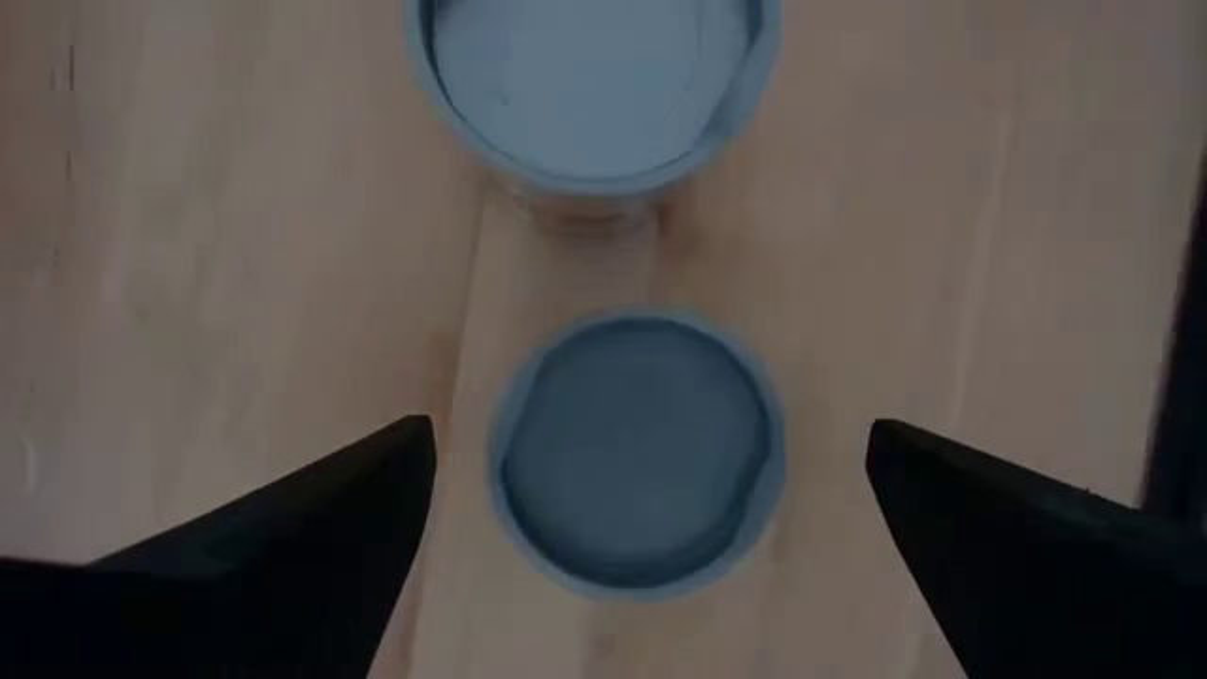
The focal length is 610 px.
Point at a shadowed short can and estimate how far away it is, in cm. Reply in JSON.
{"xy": [634, 453], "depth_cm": 14.5}
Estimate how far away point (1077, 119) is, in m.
0.174
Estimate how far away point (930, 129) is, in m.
0.171
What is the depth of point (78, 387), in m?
0.161
